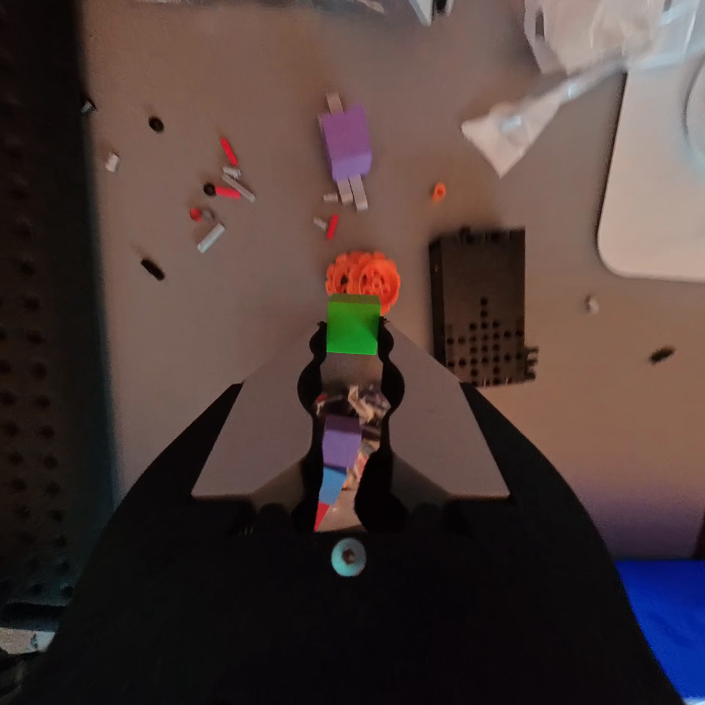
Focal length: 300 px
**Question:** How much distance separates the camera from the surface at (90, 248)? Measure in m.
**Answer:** 0.196 metres

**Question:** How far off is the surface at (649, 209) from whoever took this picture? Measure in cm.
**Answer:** 21.3 centimetres

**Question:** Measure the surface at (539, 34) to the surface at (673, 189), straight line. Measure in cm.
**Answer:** 14.3 centimetres

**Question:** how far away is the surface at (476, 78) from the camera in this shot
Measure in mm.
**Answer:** 196 millimetres

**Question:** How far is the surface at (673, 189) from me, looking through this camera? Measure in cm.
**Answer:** 21.1 centimetres

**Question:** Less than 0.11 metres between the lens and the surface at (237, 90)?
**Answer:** no

